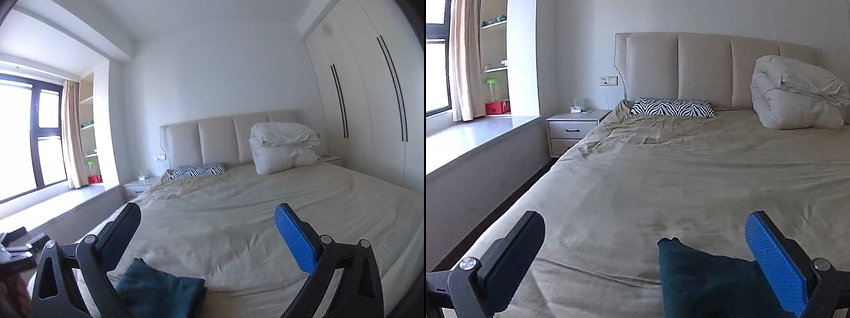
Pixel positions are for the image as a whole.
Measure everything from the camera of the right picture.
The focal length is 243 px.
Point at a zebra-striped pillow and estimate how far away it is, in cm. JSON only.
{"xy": [671, 107], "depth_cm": 178.0}
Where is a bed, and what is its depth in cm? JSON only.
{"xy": [683, 183], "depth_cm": 67.7}
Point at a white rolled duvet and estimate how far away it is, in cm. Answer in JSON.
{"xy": [798, 96], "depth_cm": 123.7}
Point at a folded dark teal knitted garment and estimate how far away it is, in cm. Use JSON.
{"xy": [707, 310], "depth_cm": 25.2}
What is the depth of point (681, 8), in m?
2.111
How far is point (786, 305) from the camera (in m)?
0.059
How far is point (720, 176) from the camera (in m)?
0.725
